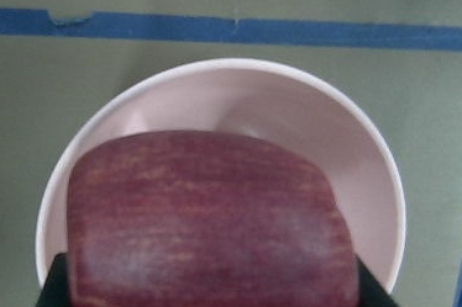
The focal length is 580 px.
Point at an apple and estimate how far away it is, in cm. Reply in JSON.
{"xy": [213, 265], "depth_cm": 11.9}
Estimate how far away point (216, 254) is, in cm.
12.0
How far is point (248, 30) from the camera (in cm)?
22.5
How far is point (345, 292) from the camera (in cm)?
12.6
